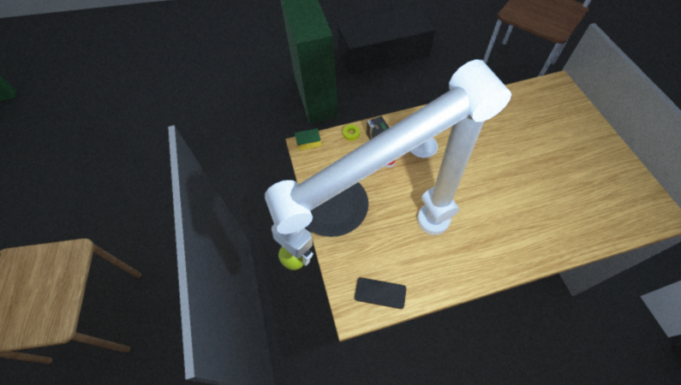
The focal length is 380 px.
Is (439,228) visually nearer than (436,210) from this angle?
No

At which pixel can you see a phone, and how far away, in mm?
[380,293], 1144 mm

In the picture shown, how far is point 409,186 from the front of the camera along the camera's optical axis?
1.33 meters

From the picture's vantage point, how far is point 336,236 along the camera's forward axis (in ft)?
4.02

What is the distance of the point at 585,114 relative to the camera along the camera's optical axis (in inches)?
57.60

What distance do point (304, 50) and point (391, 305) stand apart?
1.47 metres

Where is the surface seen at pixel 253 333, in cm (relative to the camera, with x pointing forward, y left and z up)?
(163.1, 37.1, -60.5)

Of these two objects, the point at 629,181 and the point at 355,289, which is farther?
the point at 629,181

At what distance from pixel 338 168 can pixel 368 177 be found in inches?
23.56

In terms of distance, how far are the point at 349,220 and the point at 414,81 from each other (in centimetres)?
177.2

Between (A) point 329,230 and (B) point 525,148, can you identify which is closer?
(A) point 329,230

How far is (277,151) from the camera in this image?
2.45 metres

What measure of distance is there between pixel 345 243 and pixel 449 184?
410 millimetres

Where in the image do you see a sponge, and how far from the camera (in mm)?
(307, 139), 1402 mm

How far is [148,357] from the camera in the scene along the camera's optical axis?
1.87 m

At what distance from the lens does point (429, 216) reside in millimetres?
1197

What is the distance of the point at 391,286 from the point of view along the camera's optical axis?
3.784ft

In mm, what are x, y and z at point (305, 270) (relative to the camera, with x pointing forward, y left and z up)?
(2052, 190, -425)

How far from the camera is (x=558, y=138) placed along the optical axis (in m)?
1.41
